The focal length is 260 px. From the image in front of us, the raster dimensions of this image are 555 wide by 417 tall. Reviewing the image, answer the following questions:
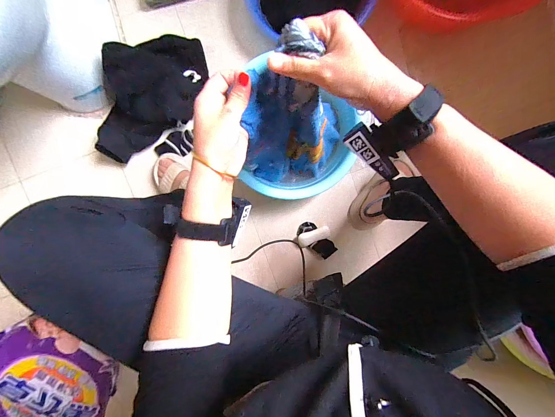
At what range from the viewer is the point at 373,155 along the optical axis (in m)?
0.282

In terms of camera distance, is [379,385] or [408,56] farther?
[408,56]

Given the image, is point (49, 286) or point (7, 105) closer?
point (49, 286)

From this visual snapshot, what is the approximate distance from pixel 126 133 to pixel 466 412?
778 millimetres

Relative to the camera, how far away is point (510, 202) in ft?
0.742

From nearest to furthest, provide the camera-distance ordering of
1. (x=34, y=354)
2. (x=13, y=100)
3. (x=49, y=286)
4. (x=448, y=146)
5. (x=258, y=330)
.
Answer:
1. (x=448, y=146)
2. (x=49, y=286)
3. (x=258, y=330)
4. (x=34, y=354)
5. (x=13, y=100)

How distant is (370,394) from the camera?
196 mm

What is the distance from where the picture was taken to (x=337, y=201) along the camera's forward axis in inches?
27.39

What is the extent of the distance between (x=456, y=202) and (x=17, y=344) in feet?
2.799

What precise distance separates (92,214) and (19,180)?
26.08 inches

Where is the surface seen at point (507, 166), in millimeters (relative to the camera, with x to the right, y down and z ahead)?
(209, -38, 237)

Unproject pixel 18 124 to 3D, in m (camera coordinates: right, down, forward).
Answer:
(-0.676, -0.220, 0.681)

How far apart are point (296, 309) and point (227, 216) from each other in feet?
0.673

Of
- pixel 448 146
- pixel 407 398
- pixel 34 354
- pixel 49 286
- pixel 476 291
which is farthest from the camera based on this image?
pixel 34 354

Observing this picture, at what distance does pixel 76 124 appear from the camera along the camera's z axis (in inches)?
26.99

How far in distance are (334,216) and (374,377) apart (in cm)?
51.5

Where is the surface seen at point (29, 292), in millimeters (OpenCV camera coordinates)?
(-250, 84, 264)

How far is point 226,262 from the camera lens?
0.318 m

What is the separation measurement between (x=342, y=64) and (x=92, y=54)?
623mm

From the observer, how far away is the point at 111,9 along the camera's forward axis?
0.655 meters

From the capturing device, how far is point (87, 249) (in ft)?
0.960

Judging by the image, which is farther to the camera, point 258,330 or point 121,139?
point 121,139

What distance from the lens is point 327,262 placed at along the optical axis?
0.702 metres
